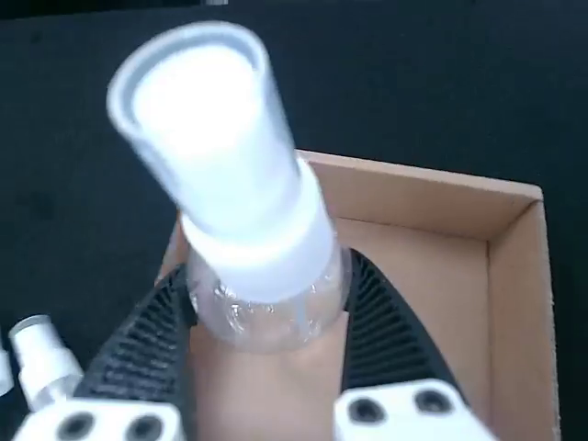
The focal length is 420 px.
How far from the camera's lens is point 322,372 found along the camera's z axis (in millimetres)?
205

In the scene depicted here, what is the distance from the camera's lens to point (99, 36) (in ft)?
0.99

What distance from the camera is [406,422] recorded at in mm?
76

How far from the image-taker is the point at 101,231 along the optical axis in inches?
9.41

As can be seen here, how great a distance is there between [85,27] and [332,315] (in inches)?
11.74

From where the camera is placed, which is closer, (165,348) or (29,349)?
(165,348)

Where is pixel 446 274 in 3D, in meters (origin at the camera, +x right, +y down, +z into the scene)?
(0.086, 0.031, 0.227)

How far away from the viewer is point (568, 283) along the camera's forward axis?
22.1 cm

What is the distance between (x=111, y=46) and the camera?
296 mm

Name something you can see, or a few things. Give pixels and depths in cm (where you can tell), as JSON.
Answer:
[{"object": "open cardboard box", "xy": [432, 193], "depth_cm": 20.3}, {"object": "capped bottle", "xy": [221, 138]}]

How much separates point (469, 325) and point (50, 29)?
1.121 feet

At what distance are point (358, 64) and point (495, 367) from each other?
199mm

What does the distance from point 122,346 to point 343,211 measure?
161 millimetres

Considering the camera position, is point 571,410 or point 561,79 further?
point 561,79

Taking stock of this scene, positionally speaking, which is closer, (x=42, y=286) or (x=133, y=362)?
(x=133, y=362)

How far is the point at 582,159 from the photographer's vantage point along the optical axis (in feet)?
0.82

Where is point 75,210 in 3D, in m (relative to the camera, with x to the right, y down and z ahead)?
(-0.124, -0.004, 0.245)

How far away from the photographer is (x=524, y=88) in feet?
0.89
